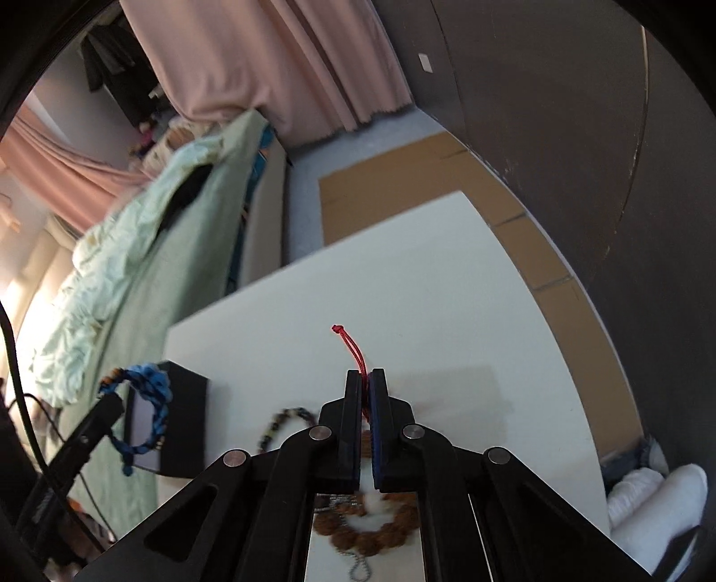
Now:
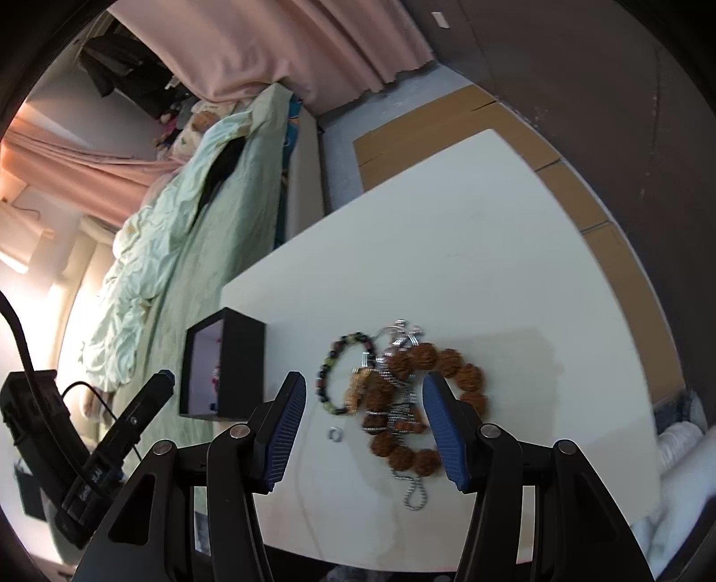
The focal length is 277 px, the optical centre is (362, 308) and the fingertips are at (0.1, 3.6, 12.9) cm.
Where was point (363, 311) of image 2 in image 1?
[308, 379]
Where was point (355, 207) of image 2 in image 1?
[311, 264]
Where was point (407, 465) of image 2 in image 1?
[351, 544]
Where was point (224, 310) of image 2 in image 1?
[167, 363]
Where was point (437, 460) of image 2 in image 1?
[380, 541]
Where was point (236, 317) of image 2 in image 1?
[178, 371]
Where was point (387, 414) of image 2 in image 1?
[329, 495]
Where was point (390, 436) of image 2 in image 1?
[332, 517]
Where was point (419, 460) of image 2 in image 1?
[362, 542]
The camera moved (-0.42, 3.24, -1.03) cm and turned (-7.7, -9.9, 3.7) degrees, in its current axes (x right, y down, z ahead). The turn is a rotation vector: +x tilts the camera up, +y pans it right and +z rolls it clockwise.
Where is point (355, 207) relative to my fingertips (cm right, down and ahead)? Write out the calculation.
In image 1: (311, 264)
Lens distortion: too large to triangulate
Depth by eye ≈ 29.3 cm
Right of the camera ≈ -0.8 cm
Down from the camera ≈ -11.2 cm
Offset = (right, down, depth) - fingertips = (-0.8, -11.2, 29.3) - (0.1, 3.6, 12.9) = (-0.9, -14.8, 16.4) cm
Between the fingers? no
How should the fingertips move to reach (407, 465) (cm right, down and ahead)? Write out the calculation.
In image 1: (351, 544)
Lens distortion: too large to triangulate
Depth by eye ≈ 16.1 cm
Right of the camera ≈ 3.0 cm
Down from the camera ≈ 10.4 cm
Offset = (right, down, depth) - fingertips = (3.0, 10.4, 16.1) - (0.1, 3.6, 12.9) = (2.9, 6.8, 3.2) cm
Between the fingers? no
